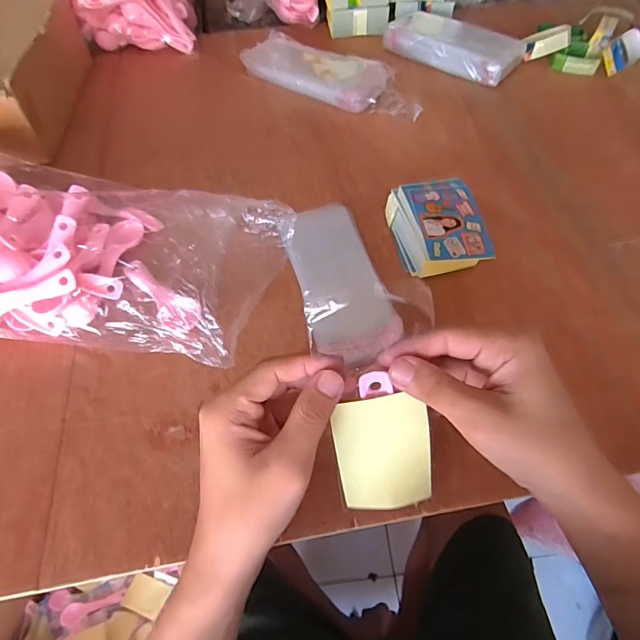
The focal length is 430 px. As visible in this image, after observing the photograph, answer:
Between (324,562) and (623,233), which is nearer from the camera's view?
(623,233)

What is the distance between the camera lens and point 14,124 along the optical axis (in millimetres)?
516

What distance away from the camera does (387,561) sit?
114.1 cm

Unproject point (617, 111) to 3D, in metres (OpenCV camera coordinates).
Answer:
(0.429, -0.300, 0.618)

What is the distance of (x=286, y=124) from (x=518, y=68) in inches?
15.05

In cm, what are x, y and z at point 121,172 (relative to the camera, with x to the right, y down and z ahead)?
(-24.4, -18.1, 52.8)

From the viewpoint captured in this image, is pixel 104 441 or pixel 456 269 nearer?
pixel 104 441

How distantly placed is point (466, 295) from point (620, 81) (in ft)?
1.66

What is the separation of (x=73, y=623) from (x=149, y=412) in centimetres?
78.2

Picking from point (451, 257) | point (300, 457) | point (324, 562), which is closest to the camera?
point (300, 457)

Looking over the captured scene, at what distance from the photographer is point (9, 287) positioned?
1.319 feet

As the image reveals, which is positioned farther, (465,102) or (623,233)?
(465,102)

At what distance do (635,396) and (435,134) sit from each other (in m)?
0.40

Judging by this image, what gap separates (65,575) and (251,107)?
587 mm

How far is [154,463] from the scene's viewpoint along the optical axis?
13.52 inches

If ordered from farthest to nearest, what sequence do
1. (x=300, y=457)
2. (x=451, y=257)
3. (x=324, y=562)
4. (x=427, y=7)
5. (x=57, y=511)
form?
(x=324, y=562)
(x=427, y=7)
(x=451, y=257)
(x=57, y=511)
(x=300, y=457)

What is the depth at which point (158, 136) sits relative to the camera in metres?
0.59

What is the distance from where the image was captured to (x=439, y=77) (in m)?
0.67

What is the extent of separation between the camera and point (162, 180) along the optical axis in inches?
20.82

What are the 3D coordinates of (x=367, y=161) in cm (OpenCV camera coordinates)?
(6.1, -20.4, 55.4)

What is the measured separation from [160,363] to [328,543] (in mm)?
958

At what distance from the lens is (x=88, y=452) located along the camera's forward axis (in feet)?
1.14

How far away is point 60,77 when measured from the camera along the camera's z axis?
0.60 meters
